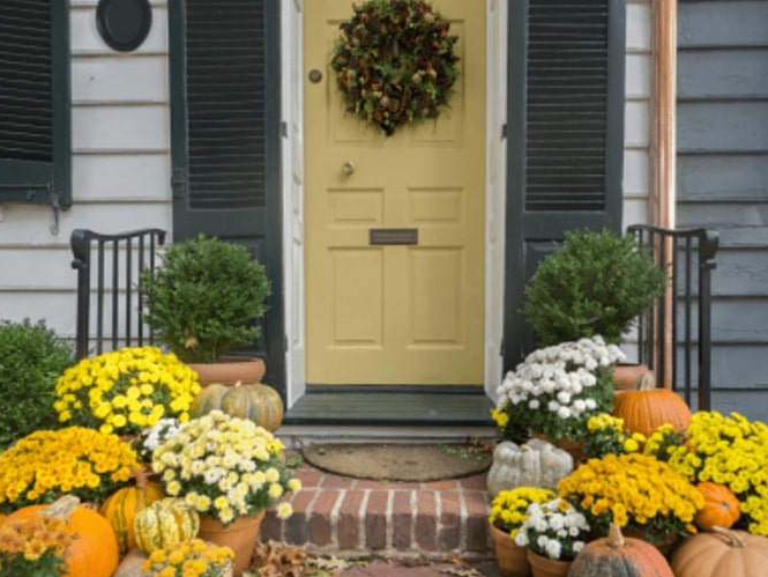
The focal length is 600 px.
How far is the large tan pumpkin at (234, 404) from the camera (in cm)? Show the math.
Endpoints: (196, 398), (283, 415)
Actual size ≈ 34.2 cm
Apparent size = √((283 − 196)² + (415 − 398)²) = 89 px
Distance from the camera = focal length × actual size ÷ apparent size = 600 × 34.2 ÷ 89 = 230.6 cm
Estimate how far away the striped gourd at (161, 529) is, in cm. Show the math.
Endpoints: (132, 537), (198, 514)
Actual size ≈ 18.7 cm
Apparent size = √((198 − 132)² + (537 − 514)²) = 70 px
Distance from the camera = focal length × actual size ÷ apparent size = 600 × 18.7 ÷ 70 = 160.3 cm
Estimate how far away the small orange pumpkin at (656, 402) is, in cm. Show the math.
Endpoints: (642, 374), (685, 428)
Actual size ≈ 25.5 cm
Apparent size = √((685 − 642)² + (428 − 374)²) = 69 px
Distance from the camera = focal length × actual size ÷ apparent size = 600 × 25.5 ÷ 69 = 221.7 cm
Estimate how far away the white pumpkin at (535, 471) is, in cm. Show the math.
Endpoints: (487, 473), (573, 461)
Actual size ≈ 29.3 cm
Apparent size = √((573 − 487)² + (473 − 461)²) = 87 px
Distance from the camera = focal length × actual size ÷ apparent size = 600 × 29.3 ÷ 87 = 202.1 cm
